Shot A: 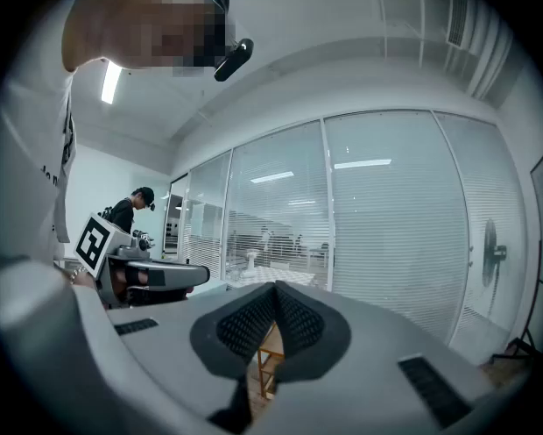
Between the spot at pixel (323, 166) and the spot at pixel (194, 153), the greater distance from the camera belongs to the spot at pixel (194, 153).
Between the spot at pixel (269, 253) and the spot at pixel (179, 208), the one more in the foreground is the spot at pixel (269, 253).
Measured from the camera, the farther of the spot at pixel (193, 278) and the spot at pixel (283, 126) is the spot at pixel (283, 126).
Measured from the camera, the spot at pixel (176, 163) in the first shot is 230.3 cm away.
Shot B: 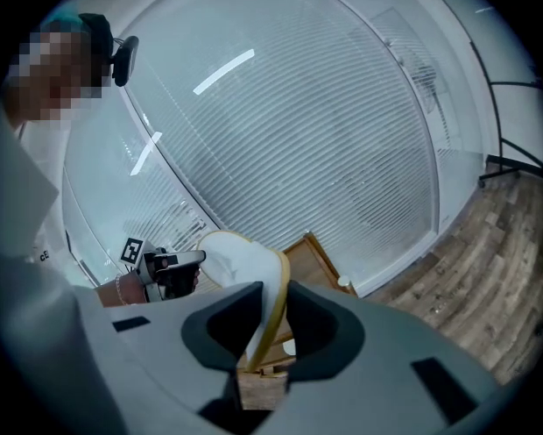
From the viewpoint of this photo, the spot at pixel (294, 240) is 57.4 cm away.
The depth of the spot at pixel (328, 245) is 58.1 cm.
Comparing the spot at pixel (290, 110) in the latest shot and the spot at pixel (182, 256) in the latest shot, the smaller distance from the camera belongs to the spot at pixel (182, 256) in the latest shot.
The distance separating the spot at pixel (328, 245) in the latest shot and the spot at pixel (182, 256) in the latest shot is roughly 57.0 cm.
